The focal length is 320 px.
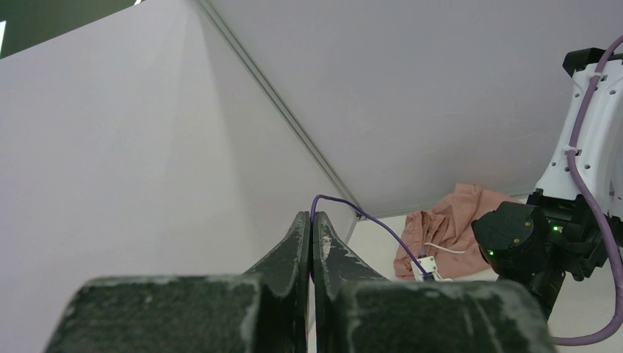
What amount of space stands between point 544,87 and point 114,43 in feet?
3.226

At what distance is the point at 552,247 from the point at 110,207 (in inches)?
29.06

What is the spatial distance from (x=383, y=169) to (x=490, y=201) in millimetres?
336

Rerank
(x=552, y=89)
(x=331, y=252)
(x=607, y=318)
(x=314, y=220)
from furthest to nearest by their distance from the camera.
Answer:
(x=552, y=89) → (x=607, y=318) → (x=314, y=220) → (x=331, y=252)

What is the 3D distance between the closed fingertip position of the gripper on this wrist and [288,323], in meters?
0.099

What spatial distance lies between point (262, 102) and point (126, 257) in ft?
1.918

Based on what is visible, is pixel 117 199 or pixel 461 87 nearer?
pixel 117 199

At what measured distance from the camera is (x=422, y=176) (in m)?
1.018

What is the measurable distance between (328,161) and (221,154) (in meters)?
0.413

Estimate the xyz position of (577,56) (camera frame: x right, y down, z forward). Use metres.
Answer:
(0.338, -0.156, 0.407)

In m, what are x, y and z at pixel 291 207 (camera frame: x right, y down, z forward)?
(-0.080, 0.093, 1.007)

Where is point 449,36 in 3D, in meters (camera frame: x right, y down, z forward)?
(0.307, -0.324, 0.725)

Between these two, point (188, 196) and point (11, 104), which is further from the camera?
point (188, 196)

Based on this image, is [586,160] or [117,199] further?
[117,199]

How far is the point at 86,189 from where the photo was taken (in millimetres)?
617

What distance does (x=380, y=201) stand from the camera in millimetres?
1169

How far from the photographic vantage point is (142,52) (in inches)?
29.98

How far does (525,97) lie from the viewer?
744mm

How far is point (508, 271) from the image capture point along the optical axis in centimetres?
32.1

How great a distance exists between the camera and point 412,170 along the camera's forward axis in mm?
1021

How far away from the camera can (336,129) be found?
3.406ft

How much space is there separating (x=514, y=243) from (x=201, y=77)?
0.827 meters

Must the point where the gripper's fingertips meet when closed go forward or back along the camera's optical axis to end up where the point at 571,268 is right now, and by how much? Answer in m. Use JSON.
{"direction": "forward", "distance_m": 0.194}

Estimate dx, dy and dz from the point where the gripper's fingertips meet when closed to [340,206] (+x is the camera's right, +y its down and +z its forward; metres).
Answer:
(0.091, 0.089, 1.039)

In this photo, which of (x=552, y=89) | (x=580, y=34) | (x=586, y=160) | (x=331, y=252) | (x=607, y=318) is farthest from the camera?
(x=552, y=89)

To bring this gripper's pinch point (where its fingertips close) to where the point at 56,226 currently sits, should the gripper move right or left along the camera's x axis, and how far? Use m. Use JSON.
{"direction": "left", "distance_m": 0.471}

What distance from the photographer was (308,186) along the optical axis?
1085 millimetres
